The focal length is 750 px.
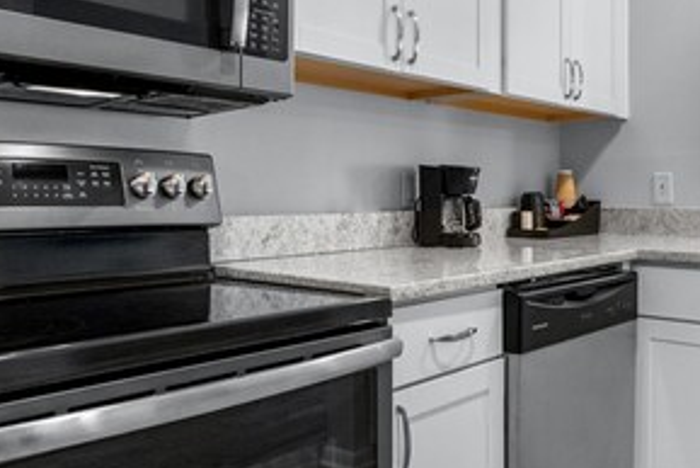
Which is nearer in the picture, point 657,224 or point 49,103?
point 49,103

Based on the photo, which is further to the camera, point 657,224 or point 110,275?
point 657,224

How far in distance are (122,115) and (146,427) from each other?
0.85 metres

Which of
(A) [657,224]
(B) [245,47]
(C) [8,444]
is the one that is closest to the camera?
(C) [8,444]

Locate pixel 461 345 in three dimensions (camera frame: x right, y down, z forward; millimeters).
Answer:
(235, 227, 1553)

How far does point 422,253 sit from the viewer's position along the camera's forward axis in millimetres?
2025

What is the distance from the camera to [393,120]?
2227mm

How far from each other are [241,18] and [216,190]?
0.45 m

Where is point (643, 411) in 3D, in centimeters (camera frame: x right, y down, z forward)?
(85, 51, 212)

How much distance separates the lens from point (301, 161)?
199cm

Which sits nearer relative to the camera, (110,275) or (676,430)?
(110,275)

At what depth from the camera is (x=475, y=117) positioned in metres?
2.51

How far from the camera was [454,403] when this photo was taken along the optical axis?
60.8 inches

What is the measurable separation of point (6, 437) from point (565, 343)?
127 cm

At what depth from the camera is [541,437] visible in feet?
5.70

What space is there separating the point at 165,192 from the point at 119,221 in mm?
114

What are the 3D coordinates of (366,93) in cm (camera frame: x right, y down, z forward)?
(6, -41, 216)

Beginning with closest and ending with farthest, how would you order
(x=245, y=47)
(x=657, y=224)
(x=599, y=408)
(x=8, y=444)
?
(x=8, y=444), (x=245, y=47), (x=599, y=408), (x=657, y=224)

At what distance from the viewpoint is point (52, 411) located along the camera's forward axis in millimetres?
937

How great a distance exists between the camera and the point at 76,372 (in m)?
0.95

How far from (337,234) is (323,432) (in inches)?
33.5

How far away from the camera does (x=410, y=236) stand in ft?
7.37

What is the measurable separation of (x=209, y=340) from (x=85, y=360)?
0.17 meters
